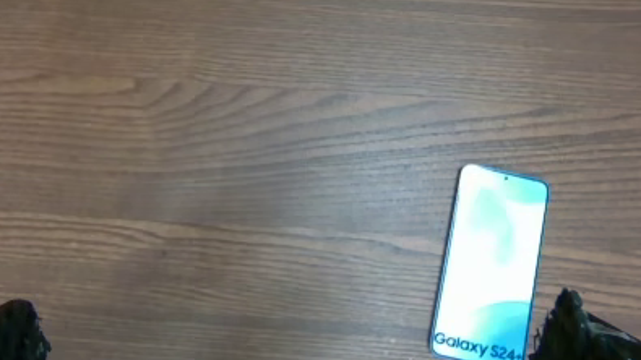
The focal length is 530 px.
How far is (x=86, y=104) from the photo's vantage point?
17.65 inches

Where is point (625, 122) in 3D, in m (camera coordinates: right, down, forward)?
(0.269, -0.051, 0.471)

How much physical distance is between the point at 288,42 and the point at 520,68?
0.685 ft

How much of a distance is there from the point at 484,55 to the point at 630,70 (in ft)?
0.437

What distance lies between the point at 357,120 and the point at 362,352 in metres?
0.192

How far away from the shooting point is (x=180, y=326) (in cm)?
43.1

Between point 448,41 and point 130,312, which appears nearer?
point 130,312

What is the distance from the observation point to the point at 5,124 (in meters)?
0.443

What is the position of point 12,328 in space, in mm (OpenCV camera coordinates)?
(-51, 25, 87)

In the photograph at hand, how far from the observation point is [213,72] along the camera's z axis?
0.457m

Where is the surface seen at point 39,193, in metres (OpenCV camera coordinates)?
(-0.238, 0.012, 0.438)

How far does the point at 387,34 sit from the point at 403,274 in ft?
0.690

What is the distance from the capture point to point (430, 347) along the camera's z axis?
43.5 centimetres

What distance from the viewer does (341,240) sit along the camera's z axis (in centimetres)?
44.6

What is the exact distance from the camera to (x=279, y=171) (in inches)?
17.72

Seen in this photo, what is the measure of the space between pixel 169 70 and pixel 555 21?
13.87 inches

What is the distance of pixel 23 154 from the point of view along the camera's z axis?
44.0 centimetres

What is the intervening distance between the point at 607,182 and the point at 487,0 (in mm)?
192

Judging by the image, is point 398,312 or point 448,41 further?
point 448,41

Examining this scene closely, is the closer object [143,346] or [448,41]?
[143,346]

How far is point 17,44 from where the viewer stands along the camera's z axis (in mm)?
452
